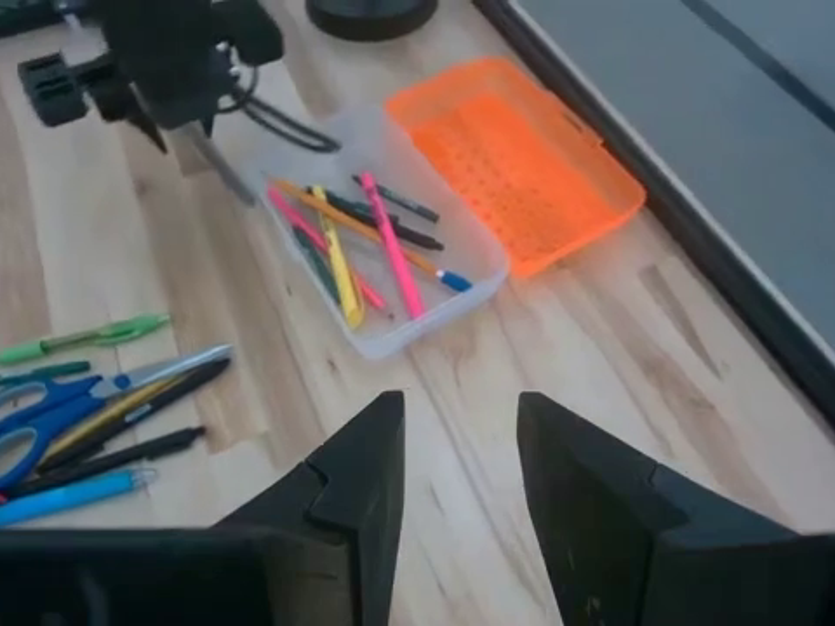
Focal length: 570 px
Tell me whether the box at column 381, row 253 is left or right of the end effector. left
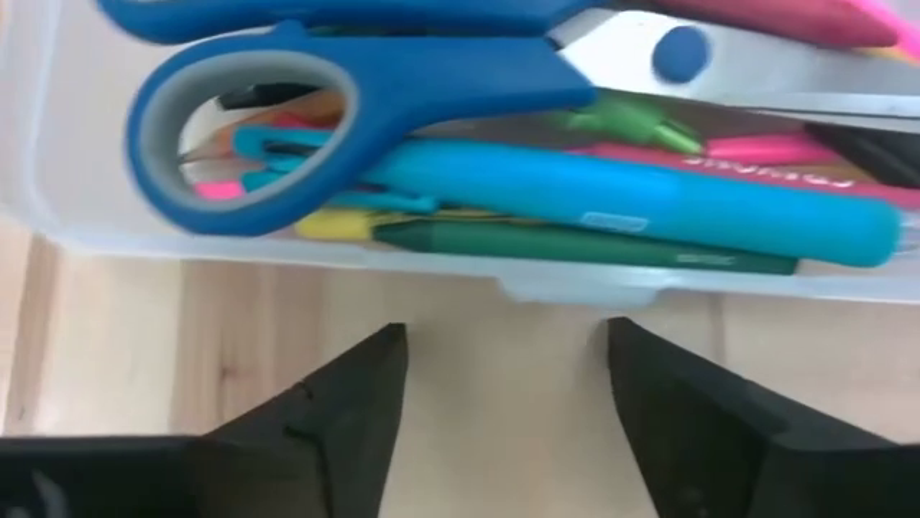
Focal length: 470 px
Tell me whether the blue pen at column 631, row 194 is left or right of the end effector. right
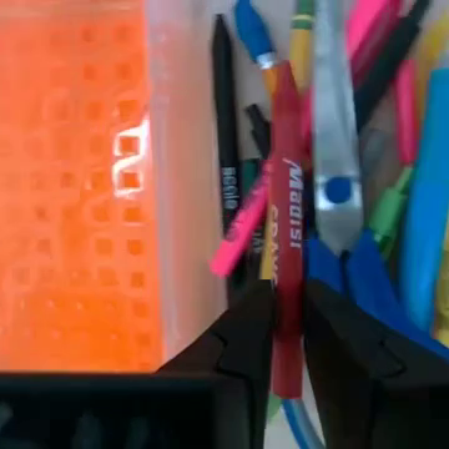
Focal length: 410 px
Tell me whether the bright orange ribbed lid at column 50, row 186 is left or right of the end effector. left
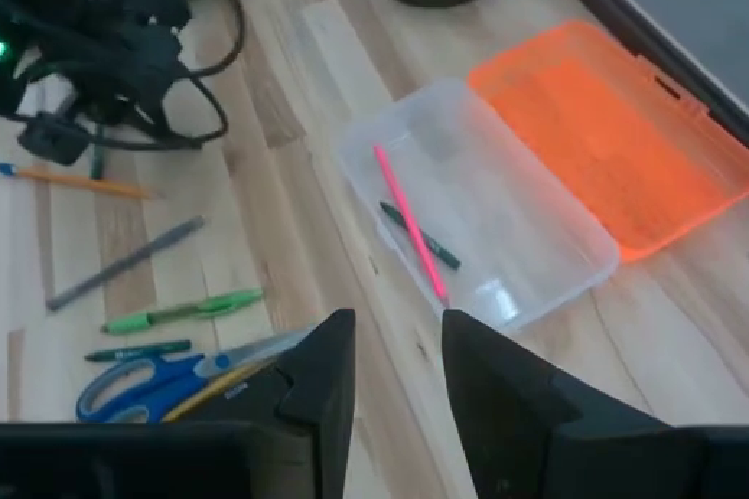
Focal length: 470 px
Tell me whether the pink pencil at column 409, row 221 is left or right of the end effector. right
